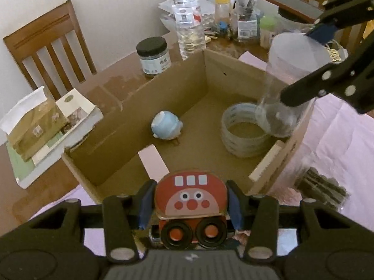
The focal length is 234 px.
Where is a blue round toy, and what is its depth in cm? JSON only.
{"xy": [166, 126], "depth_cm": 37.0}
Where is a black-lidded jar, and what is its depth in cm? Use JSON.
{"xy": [153, 56], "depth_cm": 49.8}
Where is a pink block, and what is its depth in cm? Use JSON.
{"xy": [153, 163], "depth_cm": 33.3}
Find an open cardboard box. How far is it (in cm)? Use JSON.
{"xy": [138, 94], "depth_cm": 34.4}
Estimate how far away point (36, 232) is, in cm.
6.0
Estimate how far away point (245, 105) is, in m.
0.380
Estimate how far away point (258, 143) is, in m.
0.334
